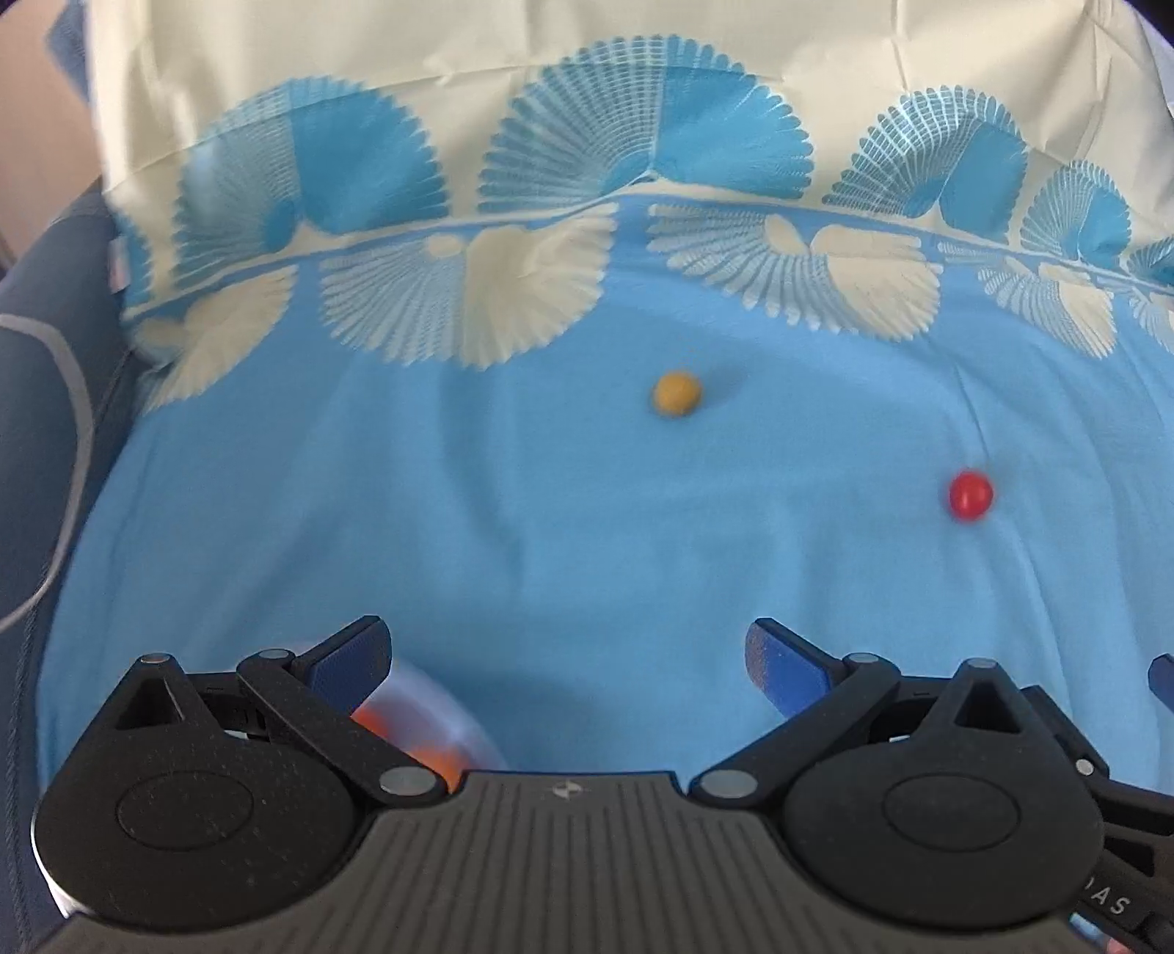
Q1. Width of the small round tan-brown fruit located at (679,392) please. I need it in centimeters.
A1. Just about 2.9 centimeters.

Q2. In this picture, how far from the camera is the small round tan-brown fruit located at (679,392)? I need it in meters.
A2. The camera is 0.311 meters from the small round tan-brown fruit located at (679,392).

